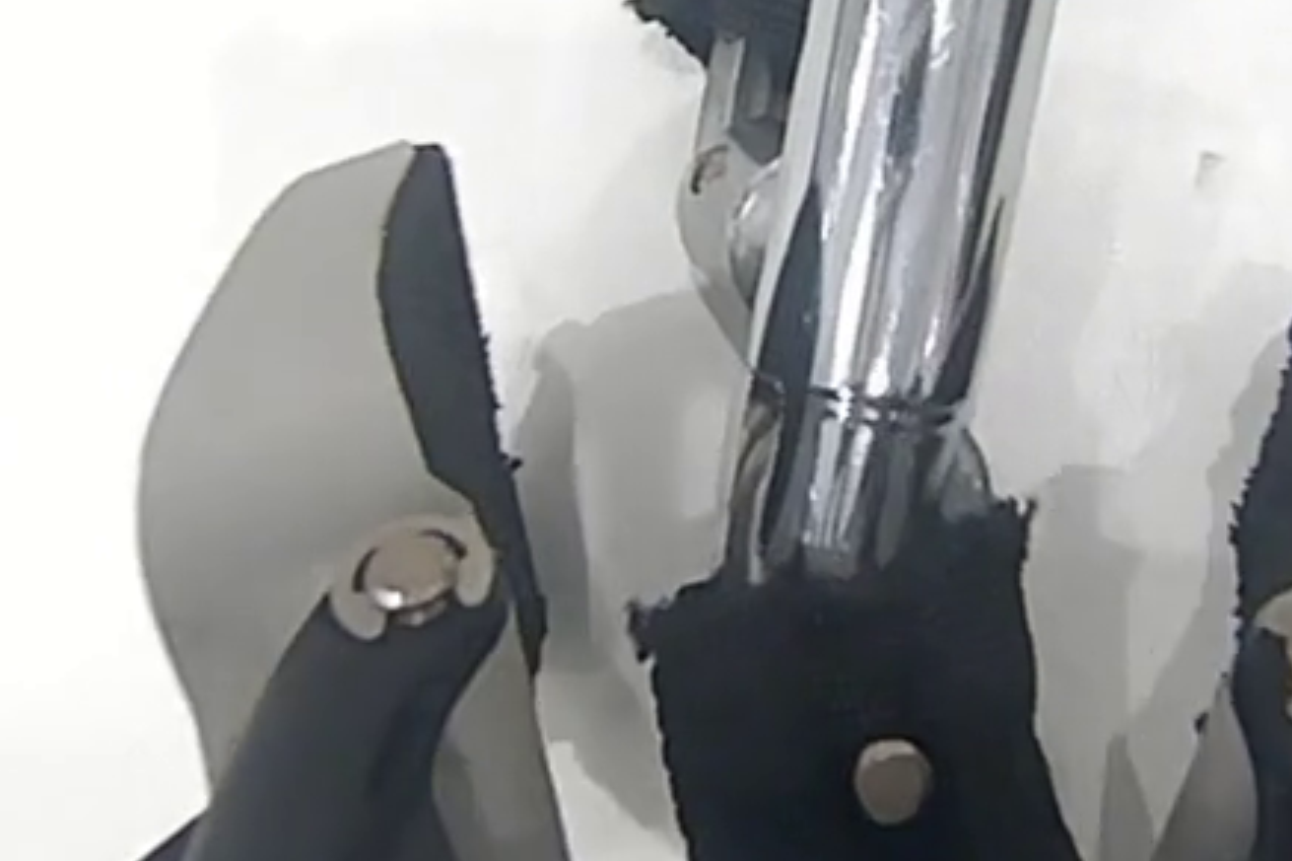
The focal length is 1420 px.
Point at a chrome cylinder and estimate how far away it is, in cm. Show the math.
Location: (929, 19)
Edge pixels: (765, 234), (996, 267)
Apparent size = sqrt((996 - 765)^2 + (267 - 234)^2) = 233 px
Actual size: about 1.8 cm
Depth = focal length * actual size / apparent size = 1420 * 1.8 / 233 = 11.0 cm
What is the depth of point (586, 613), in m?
0.14
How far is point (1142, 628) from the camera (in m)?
0.13
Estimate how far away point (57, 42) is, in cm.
15.6
